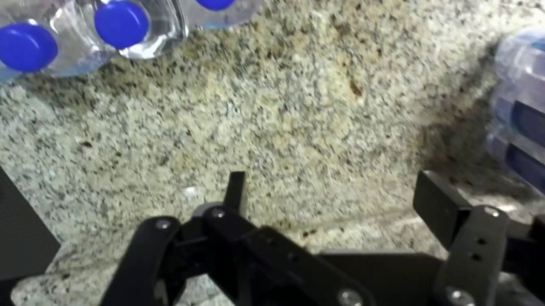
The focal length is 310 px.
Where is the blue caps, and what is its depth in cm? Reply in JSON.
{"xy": [27, 46], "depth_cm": 19.7}
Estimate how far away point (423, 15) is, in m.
0.386
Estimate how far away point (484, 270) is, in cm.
7.9
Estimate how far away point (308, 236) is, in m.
0.422
